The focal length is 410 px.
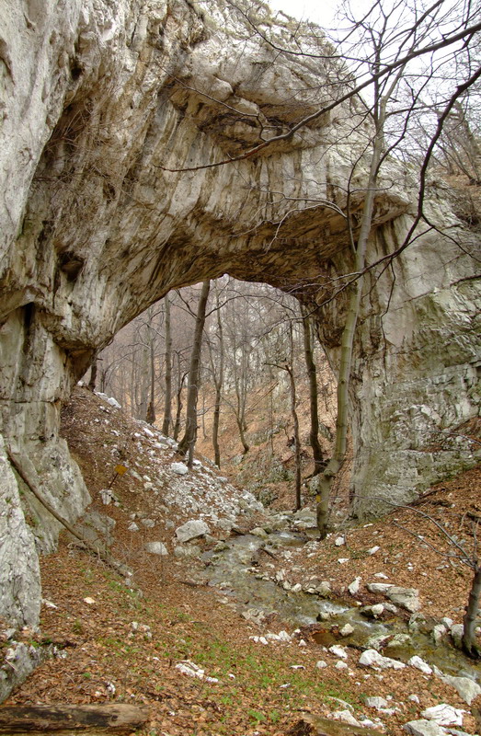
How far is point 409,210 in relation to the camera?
29.4ft

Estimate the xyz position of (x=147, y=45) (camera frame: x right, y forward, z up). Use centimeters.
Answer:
(-126, 560, 437)

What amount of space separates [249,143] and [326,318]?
14.5 feet

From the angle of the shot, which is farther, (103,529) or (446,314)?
(446,314)

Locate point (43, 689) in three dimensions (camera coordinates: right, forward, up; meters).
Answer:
(-1.08, 2.27, -1.76)

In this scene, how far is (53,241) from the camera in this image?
5508mm

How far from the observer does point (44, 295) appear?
219 inches

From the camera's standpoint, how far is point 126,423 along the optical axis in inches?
434

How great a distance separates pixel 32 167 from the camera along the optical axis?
3.44 metres

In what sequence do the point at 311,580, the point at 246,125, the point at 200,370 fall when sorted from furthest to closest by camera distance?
the point at 200,370
the point at 246,125
the point at 311,580

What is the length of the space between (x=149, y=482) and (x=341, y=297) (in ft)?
19.8

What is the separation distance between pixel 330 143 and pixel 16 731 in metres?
9.32

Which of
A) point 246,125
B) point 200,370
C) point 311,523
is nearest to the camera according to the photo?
point 246,125

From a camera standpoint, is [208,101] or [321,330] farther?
[321,330]

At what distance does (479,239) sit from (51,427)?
28.6 feet

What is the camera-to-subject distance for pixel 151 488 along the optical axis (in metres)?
8.78

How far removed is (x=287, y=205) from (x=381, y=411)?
187 inches

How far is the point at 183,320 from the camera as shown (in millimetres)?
23859

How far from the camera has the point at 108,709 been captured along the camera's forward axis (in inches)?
85.4

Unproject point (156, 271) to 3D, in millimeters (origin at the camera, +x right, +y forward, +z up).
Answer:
(-1663, 8211, 1909)

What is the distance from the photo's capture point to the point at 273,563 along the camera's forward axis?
6875 millimetres

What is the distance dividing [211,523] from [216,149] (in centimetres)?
735

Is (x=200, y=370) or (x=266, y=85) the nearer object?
(x=266, y=85)
